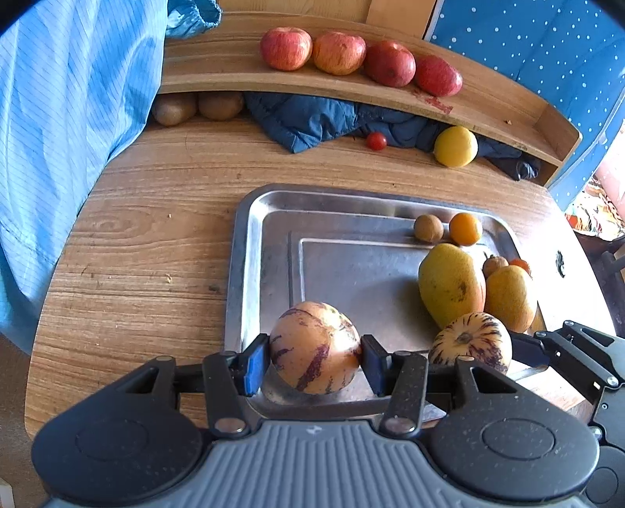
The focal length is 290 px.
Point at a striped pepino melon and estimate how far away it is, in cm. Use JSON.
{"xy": [315, 347], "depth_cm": 12.5}
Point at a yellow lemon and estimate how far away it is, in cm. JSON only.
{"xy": [456, 147], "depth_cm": 31.2}
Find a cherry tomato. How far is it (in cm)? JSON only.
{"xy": [376, 141], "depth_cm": 32.1}
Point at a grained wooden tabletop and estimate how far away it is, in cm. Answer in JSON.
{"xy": [149, 242], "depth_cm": 21.3}
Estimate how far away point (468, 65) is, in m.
0.314
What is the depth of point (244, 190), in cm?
26.0
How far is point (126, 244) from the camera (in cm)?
20.8
